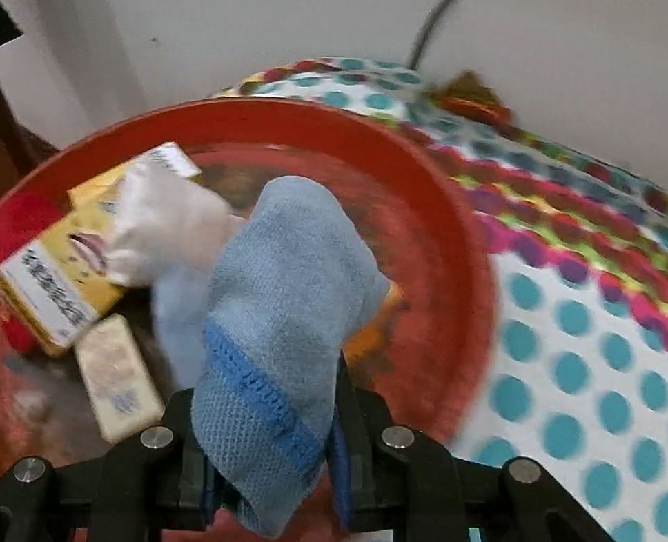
Find a light blue sock. Give the pixel, then the depth in centimetres.
column 286, row 305, 8.9 cm
Locate the polka-dot cloth with one point.
column 624, row 401
